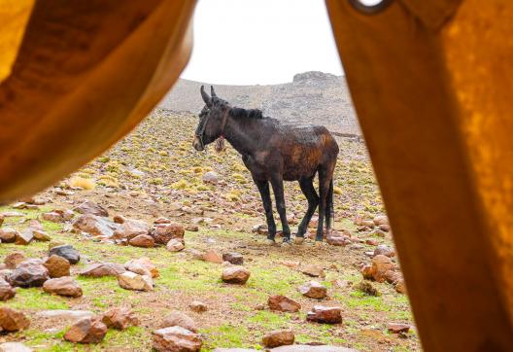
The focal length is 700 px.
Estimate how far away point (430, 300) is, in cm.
289.5
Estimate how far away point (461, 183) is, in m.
2.876
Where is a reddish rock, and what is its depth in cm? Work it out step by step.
Pixel: (86, 332)
Opposite edges: (64, 334), (106, 328)
Apparent size = √((106 - 64)² + (334 - 328)²) = 42 px
Physical size ≈ 25.1 cm
Depth = focal length × physical size / apparent size = 700 × 25.1 / 42 = 418.3 cm
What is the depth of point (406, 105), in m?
2.896
